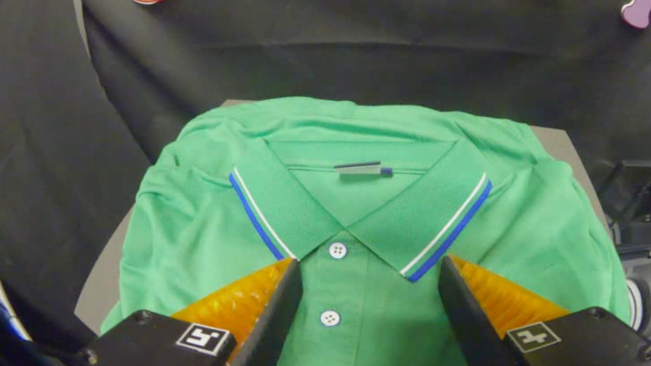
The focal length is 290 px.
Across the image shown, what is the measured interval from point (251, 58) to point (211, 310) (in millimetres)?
605

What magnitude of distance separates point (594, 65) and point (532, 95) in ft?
0.659

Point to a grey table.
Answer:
(103, 279)

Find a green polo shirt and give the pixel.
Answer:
(365,249)

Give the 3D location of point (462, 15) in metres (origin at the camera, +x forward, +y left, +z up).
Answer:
(0.390, -0.236, 0.346)

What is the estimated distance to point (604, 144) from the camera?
56.0 cm

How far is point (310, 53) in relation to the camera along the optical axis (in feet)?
1.747

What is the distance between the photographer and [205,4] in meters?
0.458

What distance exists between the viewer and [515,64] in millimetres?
457

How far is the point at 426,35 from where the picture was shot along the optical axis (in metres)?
0.450

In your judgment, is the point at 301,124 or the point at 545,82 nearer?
the point at 301,124

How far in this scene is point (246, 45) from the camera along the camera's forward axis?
536 millimetres

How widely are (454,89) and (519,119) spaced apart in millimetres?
220

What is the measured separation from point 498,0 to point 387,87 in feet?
1.059

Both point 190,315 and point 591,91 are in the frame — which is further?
point 591,91

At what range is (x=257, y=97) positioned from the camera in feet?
2.151

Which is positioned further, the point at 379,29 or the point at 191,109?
the point at 191,109

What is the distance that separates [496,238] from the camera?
0.466 ft

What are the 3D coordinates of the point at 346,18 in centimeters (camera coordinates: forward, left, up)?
(45.1, -2.6, 34.8)
